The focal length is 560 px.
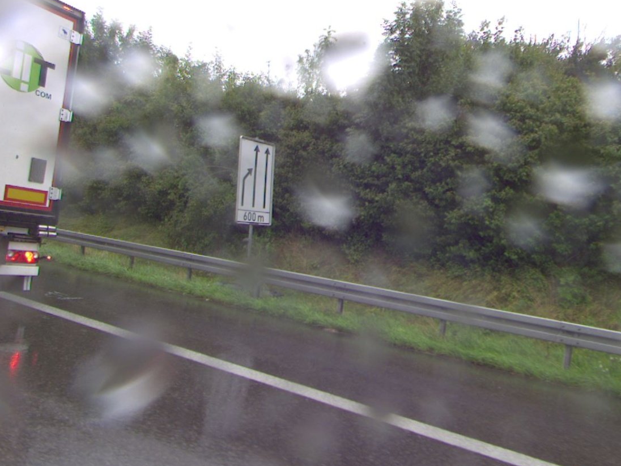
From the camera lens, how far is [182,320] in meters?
12.7

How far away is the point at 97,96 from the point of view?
25.8ft

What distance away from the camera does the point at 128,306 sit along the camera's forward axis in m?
8.01

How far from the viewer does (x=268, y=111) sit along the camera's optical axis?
17.7m

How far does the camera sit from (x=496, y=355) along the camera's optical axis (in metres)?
8.06

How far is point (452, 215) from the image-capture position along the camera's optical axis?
41.4 feet

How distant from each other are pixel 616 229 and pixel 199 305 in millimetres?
9529

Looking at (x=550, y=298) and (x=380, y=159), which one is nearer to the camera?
(x=550, y=298)

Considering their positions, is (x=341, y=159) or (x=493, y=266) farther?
(x=341, y=159)

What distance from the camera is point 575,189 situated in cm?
1139

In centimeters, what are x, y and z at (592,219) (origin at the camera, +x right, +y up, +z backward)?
(614, 30, -1175)

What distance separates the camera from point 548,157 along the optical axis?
1188 cm

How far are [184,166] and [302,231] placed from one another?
4288 millimetres

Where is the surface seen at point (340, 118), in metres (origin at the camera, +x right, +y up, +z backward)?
(0.84, 3.03, -15.37)

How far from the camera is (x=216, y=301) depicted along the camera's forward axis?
1130 centimetres

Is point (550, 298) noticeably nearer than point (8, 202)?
No

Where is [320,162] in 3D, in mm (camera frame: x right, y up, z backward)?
(308, 1917, -15906)

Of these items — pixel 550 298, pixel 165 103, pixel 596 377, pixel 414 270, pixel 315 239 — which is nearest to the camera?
pixel 596 377

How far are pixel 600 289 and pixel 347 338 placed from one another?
613 cm

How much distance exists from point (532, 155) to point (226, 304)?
7.11 metres

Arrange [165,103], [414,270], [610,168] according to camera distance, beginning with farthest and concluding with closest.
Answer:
[165,103] → [414,270] → [610,168]

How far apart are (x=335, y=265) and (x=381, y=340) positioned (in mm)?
6006

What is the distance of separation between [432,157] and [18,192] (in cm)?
897
